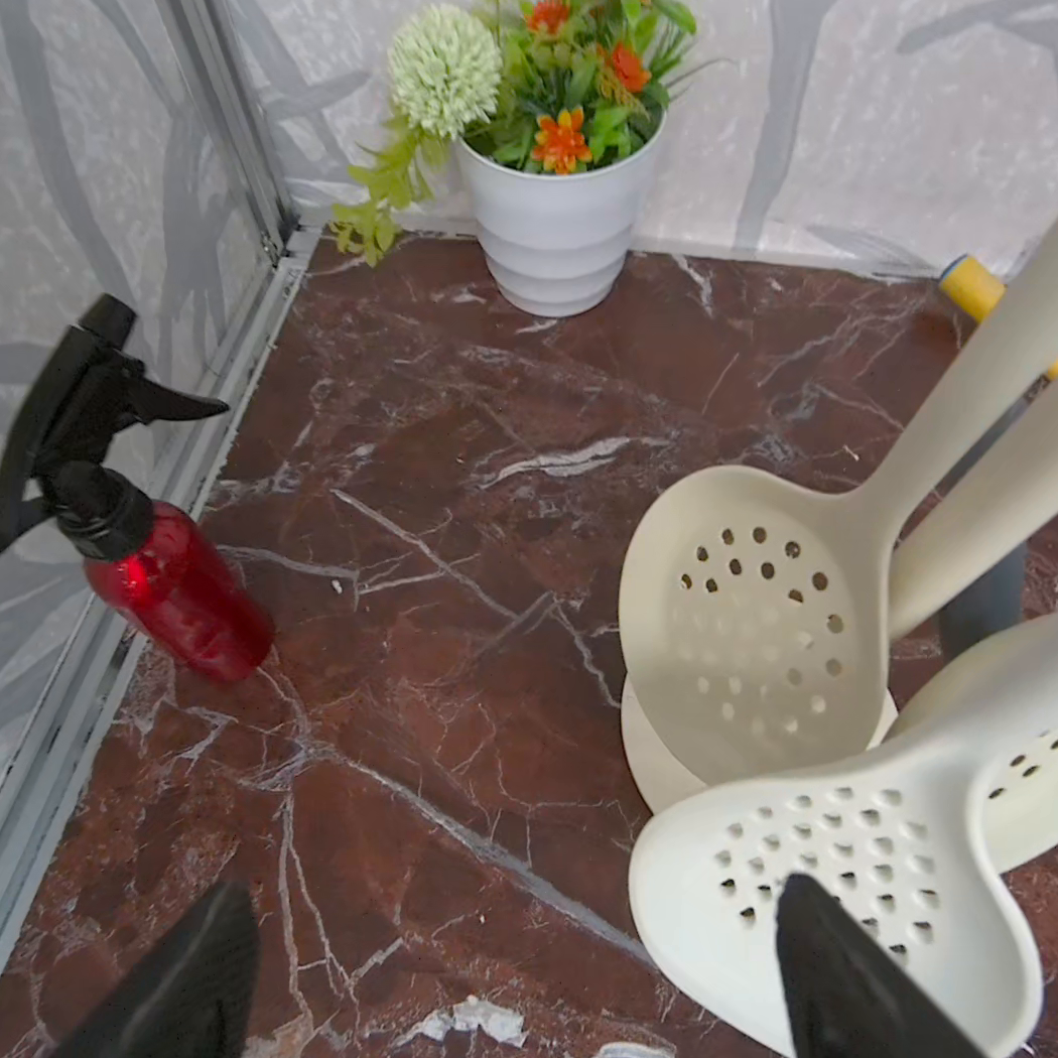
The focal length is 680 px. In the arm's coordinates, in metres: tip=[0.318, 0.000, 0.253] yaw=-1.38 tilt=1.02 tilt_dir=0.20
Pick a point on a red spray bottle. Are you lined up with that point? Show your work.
Red spray bottle: at (174, 577)
Spot straight below the gripper: (522, 959)
Offset right in the image ≈ -0.151 m
Offset up in the image ≈ 0.131 m
Image right, in the arm's axes = (cos(yaw), sin(yaw)) = (cos(-1.38), sin(-1.38)) = (0.190, -0.982)
Image up, in the arm's axes = (-sin(yaw), cos(yaw)) = (0.982, 0.190)
Move = offset right × image right + offset up × image up = -0.151 × (0.190, -0.982) + 0.131 × (0.982, 0.190) = (0.100, 0.173) m
Target = tip + move = (0.318, 0.000) + (0.100, 0.173) = (0.418, 0.173) m
Distance to move = √(0.100² + 0.173²) = 0.200 m
Lined up (within 0.02 m)? 0.200 ≥ 0.02, so no
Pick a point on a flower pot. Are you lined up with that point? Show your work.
Flower pot: at (557, 223)
Spot straight below the gripper: (522, 959)
Offset right in the image ≈ 0.021 m
Offset up in the image ≈ 0.349 m
Image right, in the arm's axes = (cos(yaw), sin(yaw)) = (cos(-1.38), sin(-1.38)) = (0.190, -0.982)
Image up, in the arm's axes = (-sin(yaw), cos(yaw)) = (0.982, 0.190)
Move = offset right × image right + offset up × image up = 0.021 × (0.190, -0.982) + 0.349 × (0.982, 0.190) = (0.347, 0.046) m
Target = tip + move = (0.318, 0.000) + (0.347, 0.046) = (0.665, 0.046) m
Distance to move = √(0.347² + 0.046²) = 0.350 m
Lined up (within 0.02 m)? 0.350 ≥ 0.02, so no
